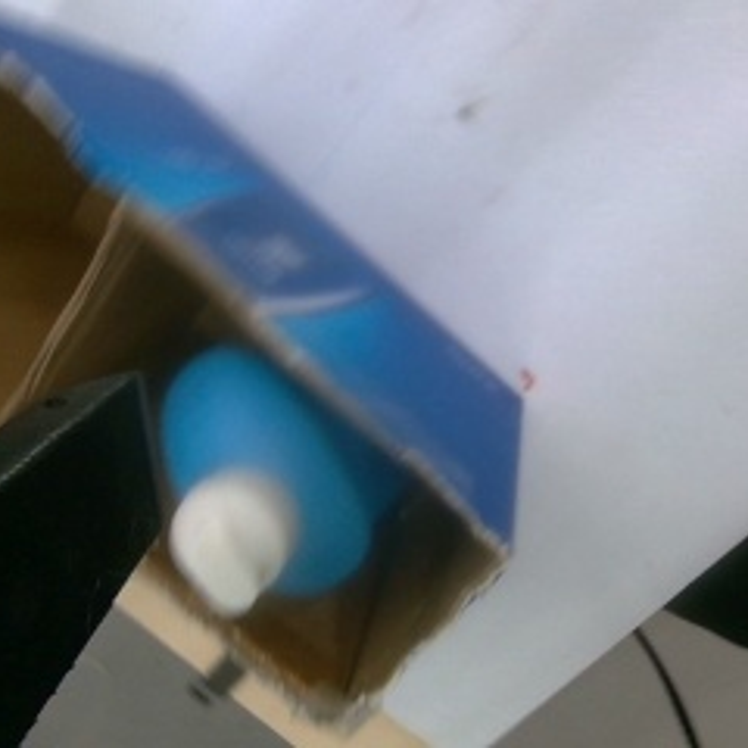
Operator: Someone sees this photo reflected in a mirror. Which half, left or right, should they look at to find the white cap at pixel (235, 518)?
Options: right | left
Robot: right
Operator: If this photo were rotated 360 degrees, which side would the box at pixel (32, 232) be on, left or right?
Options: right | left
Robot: left
